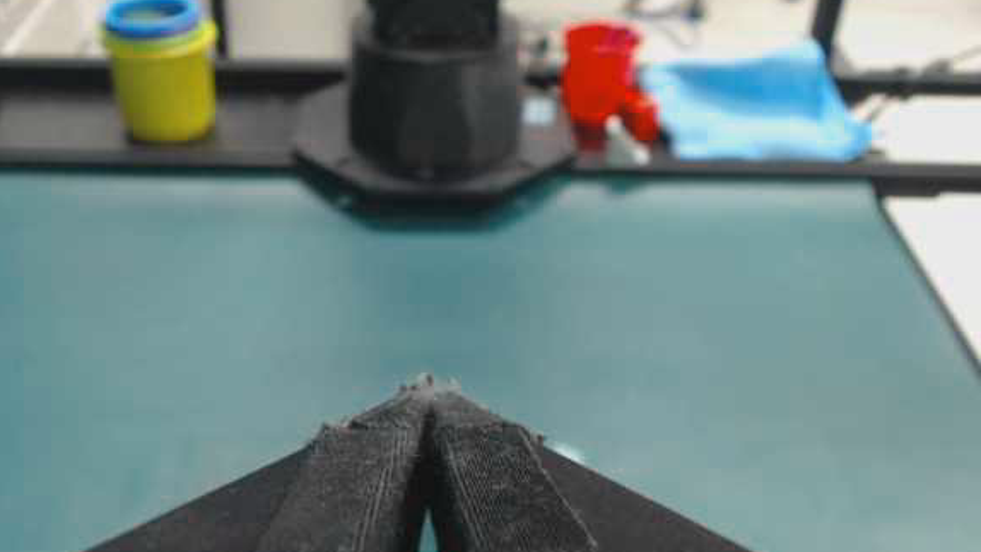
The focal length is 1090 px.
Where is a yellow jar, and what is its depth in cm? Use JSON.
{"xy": [163, 65], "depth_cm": 92.2}
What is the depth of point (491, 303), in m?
0.72
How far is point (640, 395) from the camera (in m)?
0.62
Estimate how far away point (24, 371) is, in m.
0.63
